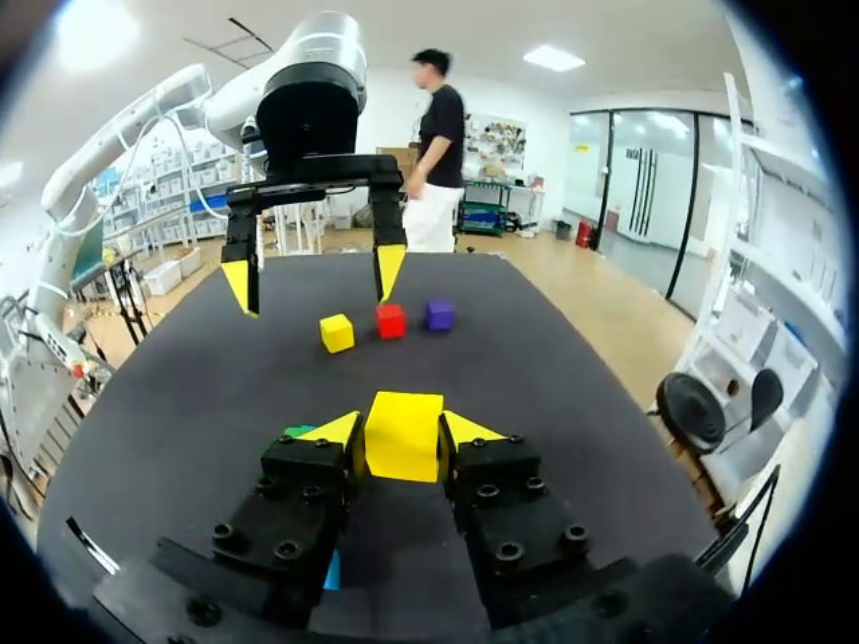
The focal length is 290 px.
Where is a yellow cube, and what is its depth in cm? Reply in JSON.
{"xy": [336, 329], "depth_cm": 31.3}
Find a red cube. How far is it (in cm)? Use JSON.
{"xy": [389, 314], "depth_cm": 34.5}
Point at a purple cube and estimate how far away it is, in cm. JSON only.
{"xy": [439, 311], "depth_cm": 35.9}
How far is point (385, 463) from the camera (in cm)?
10.7
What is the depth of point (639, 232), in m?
2.782
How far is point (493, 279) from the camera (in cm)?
52.1
